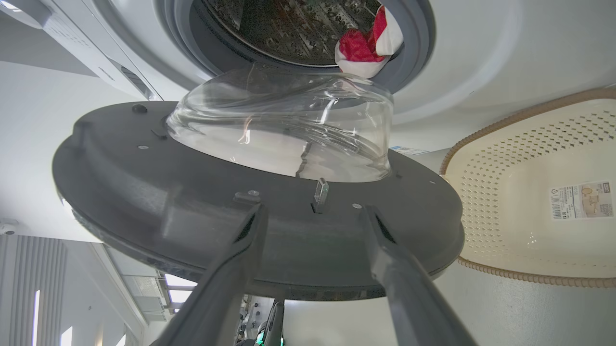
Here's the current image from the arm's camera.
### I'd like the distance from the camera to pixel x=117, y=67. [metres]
around 0.356 m

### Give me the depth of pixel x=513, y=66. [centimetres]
around 26.3 cm

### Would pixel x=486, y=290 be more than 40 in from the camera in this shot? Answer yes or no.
no

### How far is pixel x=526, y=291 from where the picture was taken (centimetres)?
around 45.4 cm

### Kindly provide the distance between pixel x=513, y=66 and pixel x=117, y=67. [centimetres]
around 54.2 cm

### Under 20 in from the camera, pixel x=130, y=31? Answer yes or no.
yes

